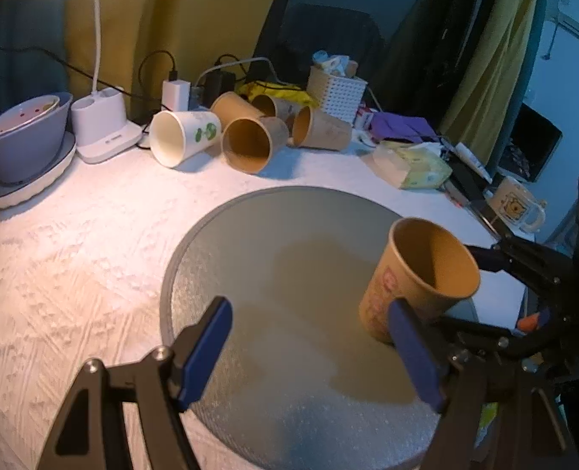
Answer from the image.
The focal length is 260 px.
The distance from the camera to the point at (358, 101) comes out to 50 centimeters.
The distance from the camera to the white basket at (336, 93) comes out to 47 centimeters.
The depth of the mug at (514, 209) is 38 centimeters.
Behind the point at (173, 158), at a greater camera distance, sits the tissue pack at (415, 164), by 7 centimeters.
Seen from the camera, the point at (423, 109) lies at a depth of 96 centimeters.
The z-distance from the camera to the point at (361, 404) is 15 centimeters.
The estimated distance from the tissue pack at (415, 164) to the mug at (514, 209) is 27 centimeters.
